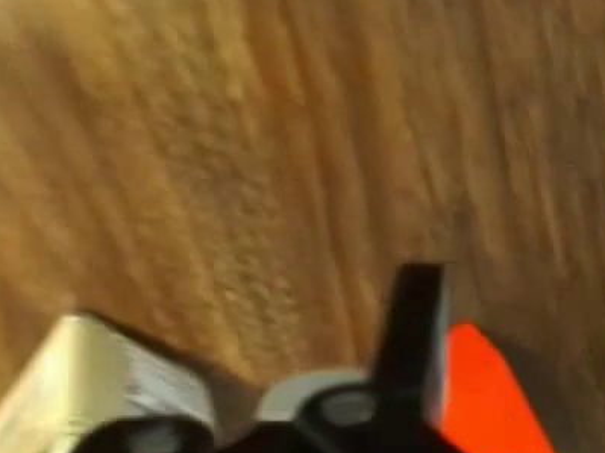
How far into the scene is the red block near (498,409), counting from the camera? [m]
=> 0.311 m
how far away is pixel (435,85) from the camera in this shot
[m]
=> 0.305 m
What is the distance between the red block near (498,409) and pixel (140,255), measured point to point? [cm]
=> 10.6 cm
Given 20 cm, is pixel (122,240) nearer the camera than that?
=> no
